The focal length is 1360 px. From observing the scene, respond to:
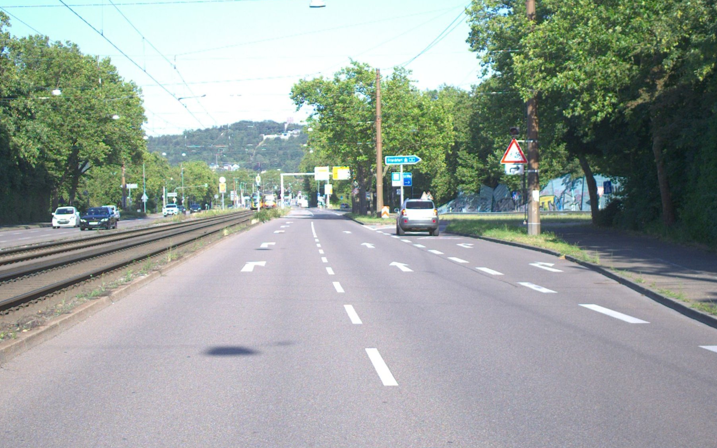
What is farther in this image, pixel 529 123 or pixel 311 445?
pixel 529 123

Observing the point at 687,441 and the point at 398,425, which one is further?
the point at 398,425

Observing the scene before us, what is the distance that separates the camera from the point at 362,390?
35.1 ft

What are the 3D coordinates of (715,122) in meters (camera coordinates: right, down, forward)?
(10.72, -3.02, 40.99)

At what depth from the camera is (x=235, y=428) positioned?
897cm

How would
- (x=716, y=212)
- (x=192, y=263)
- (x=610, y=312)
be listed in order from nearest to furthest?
(x=610, y=312) → (x=192, y=263) → (x=716, y=212)

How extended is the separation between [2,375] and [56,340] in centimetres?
298

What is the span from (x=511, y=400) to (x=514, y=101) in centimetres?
5781

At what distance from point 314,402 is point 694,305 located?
10095 millimetres

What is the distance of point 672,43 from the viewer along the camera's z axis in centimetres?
4240

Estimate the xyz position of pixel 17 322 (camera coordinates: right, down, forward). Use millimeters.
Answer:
(-3916, 1119, 15623)

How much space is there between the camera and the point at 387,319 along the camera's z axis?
684 inches

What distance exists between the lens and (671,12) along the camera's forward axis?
1843 inches

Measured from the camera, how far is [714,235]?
41109 mm

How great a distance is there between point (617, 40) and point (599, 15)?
679 centimetres

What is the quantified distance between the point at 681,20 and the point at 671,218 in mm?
10567

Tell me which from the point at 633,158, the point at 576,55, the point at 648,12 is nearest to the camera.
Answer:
the point at 648,12

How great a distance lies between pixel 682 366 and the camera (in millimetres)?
12424

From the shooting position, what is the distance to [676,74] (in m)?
43.6

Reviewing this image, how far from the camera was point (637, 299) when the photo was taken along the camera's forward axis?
68.2 feet

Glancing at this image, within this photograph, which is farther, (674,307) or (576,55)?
(576,55)

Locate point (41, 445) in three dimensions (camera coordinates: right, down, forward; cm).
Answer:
(-194, 134, 830)

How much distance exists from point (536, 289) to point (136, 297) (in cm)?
683
